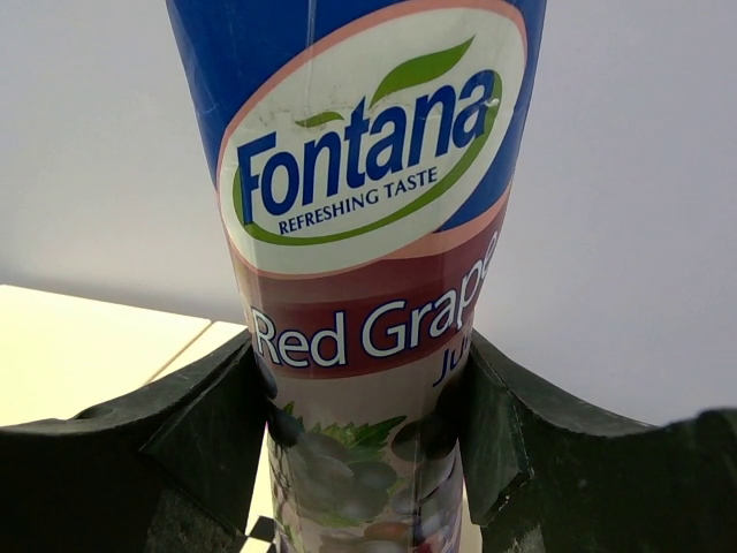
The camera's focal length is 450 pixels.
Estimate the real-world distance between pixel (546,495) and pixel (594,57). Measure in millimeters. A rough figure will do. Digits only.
273
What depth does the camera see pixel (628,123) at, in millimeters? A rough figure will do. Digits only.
270
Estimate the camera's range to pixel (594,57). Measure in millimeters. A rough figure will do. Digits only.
259
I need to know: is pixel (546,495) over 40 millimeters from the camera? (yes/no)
Yes.
